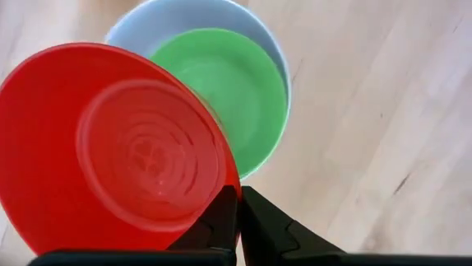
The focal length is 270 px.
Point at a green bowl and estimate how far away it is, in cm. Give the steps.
Pixel: (213, 58)
Opposite edges: (190, 31), (277, 145)
Size in the image = sqrt((277 - 190)^2 + (145 - 31)^2) = 143 px
True size: about 12.5 cm
Depth = focal length * true size / size in the image = 270 * 12.5 / 143 = 23.6 cm
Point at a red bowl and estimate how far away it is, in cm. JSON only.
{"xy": [113, 167], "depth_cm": 14.5}
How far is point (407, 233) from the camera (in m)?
0.306
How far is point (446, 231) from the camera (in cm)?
30.7
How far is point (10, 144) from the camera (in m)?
0.124
